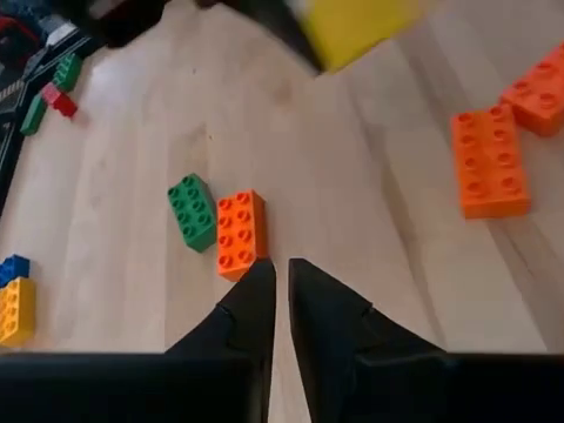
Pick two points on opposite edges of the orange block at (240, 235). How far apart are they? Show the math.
True span ≈ 3.7 cm
Edge pixels: (218, 236), (267, 235)
Apparent span = √((267 - 218)² + (236 - 235)²) = 49 px
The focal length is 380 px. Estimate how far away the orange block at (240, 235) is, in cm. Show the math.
Distance = focal length · true span / apparent span = 380 · 3.7 / 49 = 28.7 cm
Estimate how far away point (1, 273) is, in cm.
42.2
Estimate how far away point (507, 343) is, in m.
0.188
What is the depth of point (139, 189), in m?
0.395
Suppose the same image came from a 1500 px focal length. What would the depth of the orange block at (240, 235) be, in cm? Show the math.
Distance = focal length · true span / apparent span = 1500 · 3.7 / 49 = 113.3 cm
